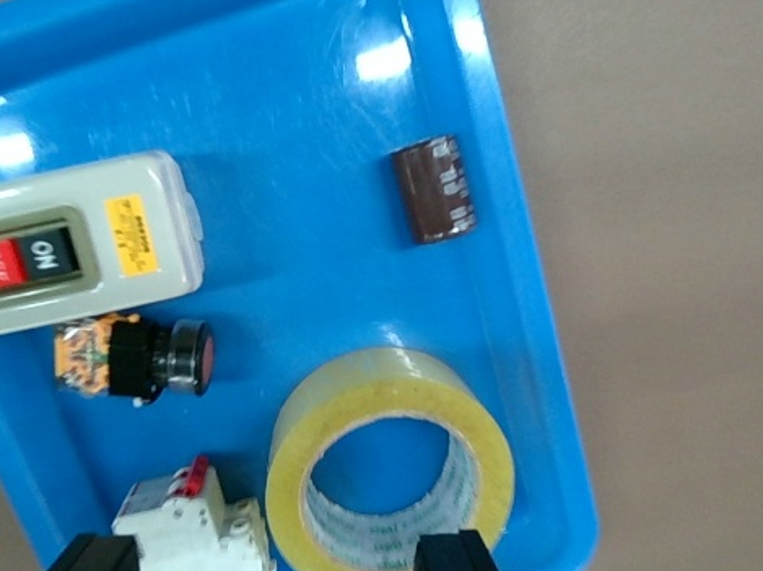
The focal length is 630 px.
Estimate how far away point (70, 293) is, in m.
0.247
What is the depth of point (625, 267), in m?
0.308
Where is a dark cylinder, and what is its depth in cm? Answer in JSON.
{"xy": [435, 192], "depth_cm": 26.8}
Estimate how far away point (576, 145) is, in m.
0.292
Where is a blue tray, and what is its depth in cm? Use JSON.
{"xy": [508, 178], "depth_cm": 26.5}
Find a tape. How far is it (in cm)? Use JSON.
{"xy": [313, 503], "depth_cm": 30.9}
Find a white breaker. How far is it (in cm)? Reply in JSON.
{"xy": [189, 549], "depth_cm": 29.6}
